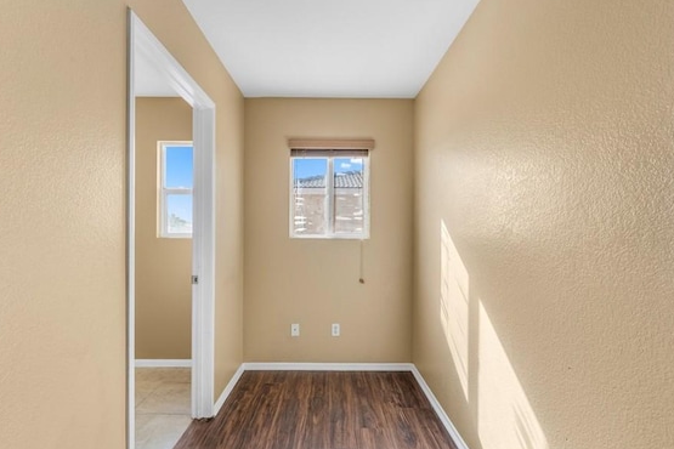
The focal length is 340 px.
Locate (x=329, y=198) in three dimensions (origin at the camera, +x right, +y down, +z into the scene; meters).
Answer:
(-0.07, -0.25, 3.32)

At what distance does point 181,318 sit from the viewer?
3.26 metres

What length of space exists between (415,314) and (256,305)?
58.8 inches

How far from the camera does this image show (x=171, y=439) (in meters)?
2.09

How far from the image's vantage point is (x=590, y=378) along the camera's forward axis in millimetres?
1045

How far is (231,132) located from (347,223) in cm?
133

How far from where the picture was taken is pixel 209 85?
231 cm

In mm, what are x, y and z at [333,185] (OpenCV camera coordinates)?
(-39, -381, 3334)

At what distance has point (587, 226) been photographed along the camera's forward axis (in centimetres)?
107

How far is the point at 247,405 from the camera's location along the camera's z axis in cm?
253

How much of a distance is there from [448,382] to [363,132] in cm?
224

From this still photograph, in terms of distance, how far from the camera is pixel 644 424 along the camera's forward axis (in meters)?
0.87

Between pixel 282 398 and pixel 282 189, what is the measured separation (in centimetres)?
181

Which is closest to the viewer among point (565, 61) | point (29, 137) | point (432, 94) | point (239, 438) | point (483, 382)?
point (29, 137)

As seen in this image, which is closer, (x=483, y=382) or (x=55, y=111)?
(x=55, y=111)

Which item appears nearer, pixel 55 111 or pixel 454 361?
pixel 55 111

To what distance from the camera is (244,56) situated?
8.09 feet

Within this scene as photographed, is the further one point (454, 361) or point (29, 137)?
point (454, 361)

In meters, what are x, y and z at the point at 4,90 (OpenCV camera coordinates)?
(-0.82, -0.33, 0.84)

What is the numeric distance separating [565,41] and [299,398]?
8.81 ft

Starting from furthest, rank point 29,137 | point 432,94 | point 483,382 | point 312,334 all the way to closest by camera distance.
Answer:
point 312,334
point 432,94
point 483,382
point 29,137

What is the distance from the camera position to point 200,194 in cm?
238

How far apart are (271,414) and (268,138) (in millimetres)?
2339
